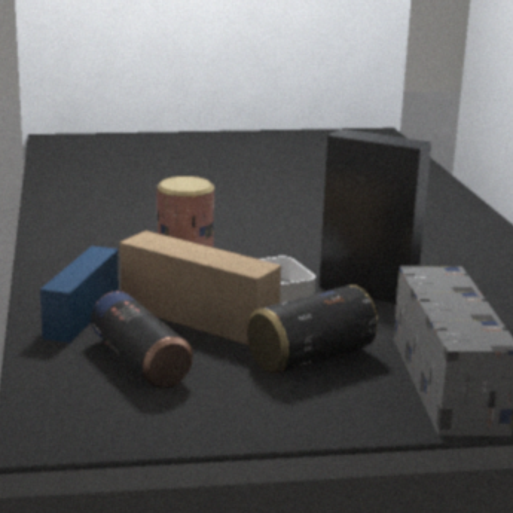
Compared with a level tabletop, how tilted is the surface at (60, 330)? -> 90°
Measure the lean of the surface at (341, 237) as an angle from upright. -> 0°
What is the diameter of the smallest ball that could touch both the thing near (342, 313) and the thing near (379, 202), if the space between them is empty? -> 110 mm
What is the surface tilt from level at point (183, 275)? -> 90°
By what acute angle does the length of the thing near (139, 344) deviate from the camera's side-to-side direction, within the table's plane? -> 59°
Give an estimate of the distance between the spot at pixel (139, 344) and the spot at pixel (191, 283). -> 141 mm
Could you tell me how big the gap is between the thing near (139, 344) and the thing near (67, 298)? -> 20 mm
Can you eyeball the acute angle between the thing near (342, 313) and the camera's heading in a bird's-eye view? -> 54°
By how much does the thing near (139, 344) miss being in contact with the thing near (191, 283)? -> 46 mm
